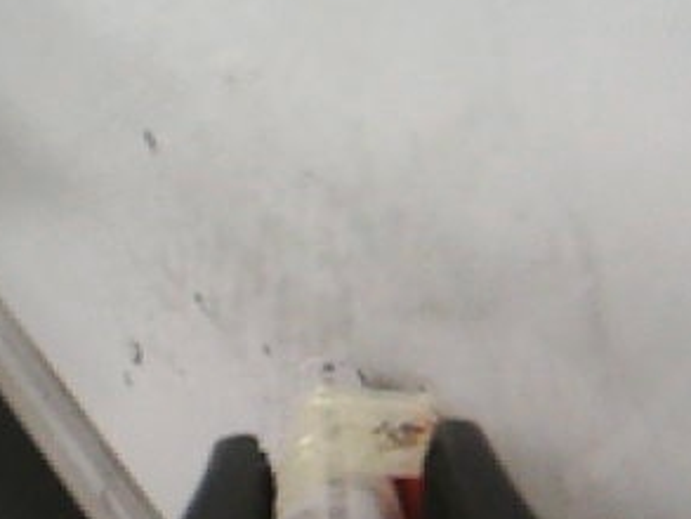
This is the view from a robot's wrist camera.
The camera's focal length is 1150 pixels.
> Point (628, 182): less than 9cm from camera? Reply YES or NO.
NO.
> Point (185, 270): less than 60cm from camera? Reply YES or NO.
YES.
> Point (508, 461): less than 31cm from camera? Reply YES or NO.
YES.
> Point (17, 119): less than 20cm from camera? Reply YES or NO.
NO.
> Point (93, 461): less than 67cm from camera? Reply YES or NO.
YES.
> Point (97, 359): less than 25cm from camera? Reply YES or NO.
NO.
